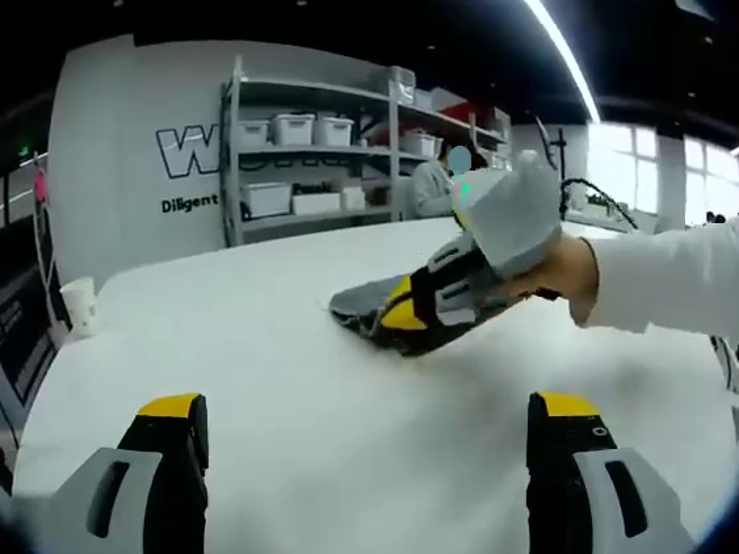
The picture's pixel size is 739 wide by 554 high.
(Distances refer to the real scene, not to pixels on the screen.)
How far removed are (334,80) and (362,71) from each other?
48.5cm

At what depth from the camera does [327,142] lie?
2.076 meters

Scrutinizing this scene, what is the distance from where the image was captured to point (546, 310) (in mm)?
361

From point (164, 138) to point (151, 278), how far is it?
6.598 feet

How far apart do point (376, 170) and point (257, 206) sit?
5.272ft

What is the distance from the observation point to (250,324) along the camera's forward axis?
1.140ft

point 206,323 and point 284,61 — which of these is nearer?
point 206,323

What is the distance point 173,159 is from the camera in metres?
1.785

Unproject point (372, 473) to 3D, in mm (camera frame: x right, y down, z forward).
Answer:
(2, 127, 149)

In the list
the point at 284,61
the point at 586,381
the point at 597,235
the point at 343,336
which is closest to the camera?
the point at 586,381

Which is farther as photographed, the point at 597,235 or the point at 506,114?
the point at 506,114

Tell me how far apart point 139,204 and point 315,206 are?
5.212ft

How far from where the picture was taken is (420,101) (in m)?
2.705

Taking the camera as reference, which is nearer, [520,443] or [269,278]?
[520,443]

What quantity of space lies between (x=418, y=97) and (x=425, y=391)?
3277 mm

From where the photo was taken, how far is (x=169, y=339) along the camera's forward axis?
29.7cm

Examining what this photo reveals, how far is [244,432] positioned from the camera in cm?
17.6

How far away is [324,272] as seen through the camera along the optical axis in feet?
1.846

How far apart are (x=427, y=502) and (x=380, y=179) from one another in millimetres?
3280

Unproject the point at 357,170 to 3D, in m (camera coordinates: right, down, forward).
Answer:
(-0.132, -1.215, 3.011)

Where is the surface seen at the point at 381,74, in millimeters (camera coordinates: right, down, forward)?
(139, -2224, 2475)

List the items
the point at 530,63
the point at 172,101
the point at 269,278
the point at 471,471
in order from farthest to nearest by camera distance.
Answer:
the point at 530,63 > the point at 172,101 > the point at 269,278 > the point at 471,471

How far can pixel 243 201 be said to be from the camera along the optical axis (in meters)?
2.068
